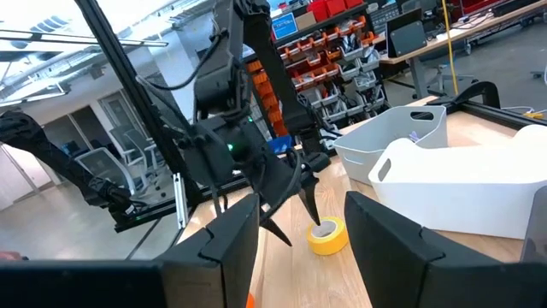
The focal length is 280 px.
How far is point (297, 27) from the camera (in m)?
2.077
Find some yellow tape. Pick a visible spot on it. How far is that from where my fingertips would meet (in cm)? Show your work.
Where the fingertips would meet: pixel (301, 202), depth ~ 10.9 cm
Yellow tape: pixel (327, 235), depth ~ 42.8 cm
Forward = object depth - fingertip depth = 42.8 - 10.9 = 31.9 cm
Right of the fingertips ~ 7.2 cm
Down from the fingertips ~ 10.6 cm
Distance = sqrt(forward**2 + right**2 + down**2) = sqrt(31.9**2 + 7.2**2 + 10.6**2) = 34.4 cm
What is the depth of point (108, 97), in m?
4.506
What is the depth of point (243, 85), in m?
0.371
